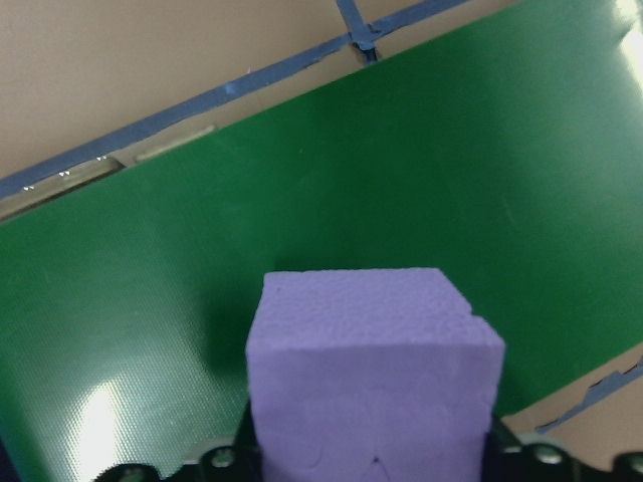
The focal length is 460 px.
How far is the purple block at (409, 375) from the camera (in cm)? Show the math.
Real size: about 6.8 cm
Opposite edges: (249, 375), (499, 375)
Apparent size = 499 - 249 = 250 px
Depth = focal length * real size / apparent size = 460 * 6.8 / 250 = 12.5 cm
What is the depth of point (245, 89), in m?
0.254
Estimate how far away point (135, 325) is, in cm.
18.3
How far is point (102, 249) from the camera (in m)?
0.183
